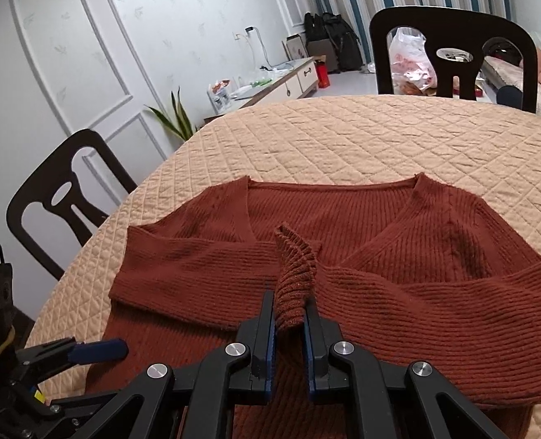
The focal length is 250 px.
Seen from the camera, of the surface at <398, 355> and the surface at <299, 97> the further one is the surface at <299, 97>.
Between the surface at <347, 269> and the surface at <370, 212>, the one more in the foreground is the surface at <347, 269>.
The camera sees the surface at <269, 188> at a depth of 26.9 cm.
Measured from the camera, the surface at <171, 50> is 141.9 cm away.
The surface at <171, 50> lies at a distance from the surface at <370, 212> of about 188.8 cm.
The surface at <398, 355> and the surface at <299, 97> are 257.9 cm apart.
